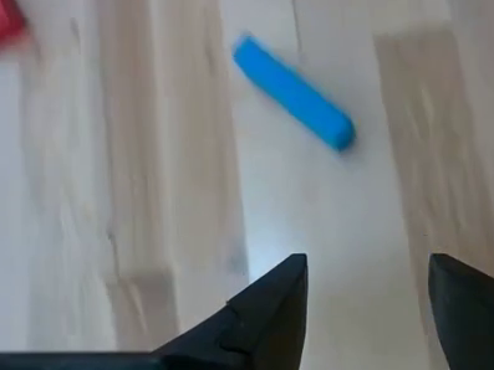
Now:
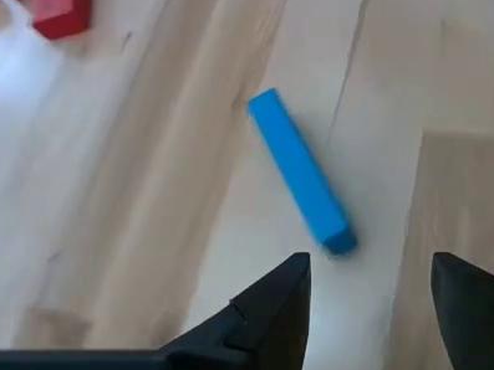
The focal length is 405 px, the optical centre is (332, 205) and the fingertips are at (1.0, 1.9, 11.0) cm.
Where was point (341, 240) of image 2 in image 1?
[344, 136]
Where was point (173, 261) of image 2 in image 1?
[217, 206]
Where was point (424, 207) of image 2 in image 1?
[395, 97]
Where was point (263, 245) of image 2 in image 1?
[283, 167]
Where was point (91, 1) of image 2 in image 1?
[15, 0]
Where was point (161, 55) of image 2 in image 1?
[116, 31]
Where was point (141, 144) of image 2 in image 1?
[140, 117]
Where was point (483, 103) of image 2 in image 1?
out of view
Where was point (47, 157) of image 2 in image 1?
[56, 154]
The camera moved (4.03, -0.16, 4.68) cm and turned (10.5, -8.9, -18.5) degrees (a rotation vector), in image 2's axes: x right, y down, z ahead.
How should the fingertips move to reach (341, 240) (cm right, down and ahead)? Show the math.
Match in image 1: (344, 136)
Lens distortion: small
Without the rotation = (344, 136) rotated by (-10.5, 8.9, 18.5) degrees = (416, 227)
Shift in x = 416 − 341 = 75 px
Pixels from centre = 416 − 332 = 84 px
Depth = (focal length × move right − pixels from centre × move ahead) / shift = (405 × 4.03 − 84 × 4.68) / 75 = (1632.15 − 393.12) / 75 = 1239.03 / 75 = 16.5 cm
Right of the camera = (x − centre x) × depth / focal length = (341 − 332) × 16.5 / 405 = 0.4 cm
Down from the camera = (y − centre y) × depth / focal length = (240 − 205) × 16.5 / 405 = 1.4 cm
Offset = (right, down, depth) − fingertips = (0.4, 1.4, 16.5) − (1.0, 1.9, 11.0) = (-0.6, -0.5, 5.5) cm
Between the fingers? no
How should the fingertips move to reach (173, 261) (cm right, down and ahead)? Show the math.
Match in image 1: (217, 206)
Lens distortion: small
Without the rotation = (217, 206) rotated by (-10.5, 8.9, 18.5) degrees = (275, 253)
Shift in x = 275 − 173 = 102 px
Pixels from centre = 275 − 332 = -57 px
Depth = (focal length × move right − pixels from centre × move ahead) / shift = (405 × 4.03 − (-57) × 4.68) / 102 = (1632.15 − (-266.76)) / 102 = 1898.91 / 102 = 18.6 cm
Right of the camera = (x − centre x) × depth / focal length = (173 − 332) × 18.6 / 405 = -7.3 cm
Down from the camera = (y − centre y) × depth / focal length = (261 − 205) × 18.6 / 405 = 2.6 cm
Offset = (right, down, depth) − fingertips = (-7.3, 2.6, 18.6) − (1.0, 1.9, 11.0) = (-8.3, 0.7, 7.6) cm
Between the fingers? no
